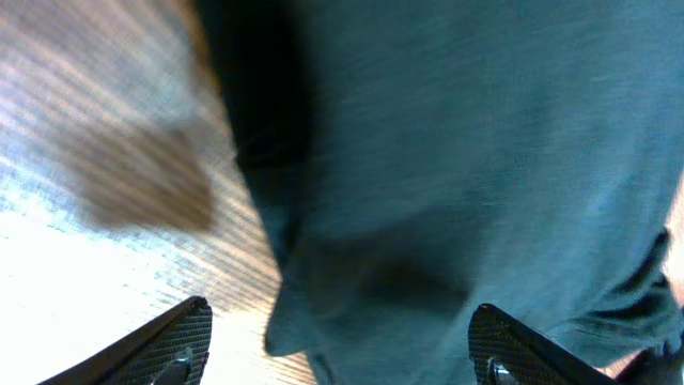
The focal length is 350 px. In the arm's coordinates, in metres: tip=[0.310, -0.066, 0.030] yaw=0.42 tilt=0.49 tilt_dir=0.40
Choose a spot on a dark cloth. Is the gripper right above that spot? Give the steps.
Dark cloth: pixel (460, 133)
Where the gripper would land: (293, 248)
Error right in the image ≈ 0.061 m
Error up in the image ≈ 0.037 m
Image right, in the arm's axes = (cos(yaw), sin(yaw)) = (cos(0.42), sin(0.42)) = (0.913, 0.408)
Image up, in the arm's axes = (-sin(yaw), cos(yaw)) = (-0.408, 0.913)
Move = error right · image right + error up · image up = 0.061 · (0.913, 0.408) + 0.037 · (-0.408, 0.913) = (0.041, 0.059) m
Goal = tip + move = (0.310, -0.066) + (0.041, 0.059) = (0.351, -0.007) m
Length of the move = √(0.041² + 0.059²) = 0.072 m
Lined up (within 0.02 m)? 0.072 ≥ 0.02, so no
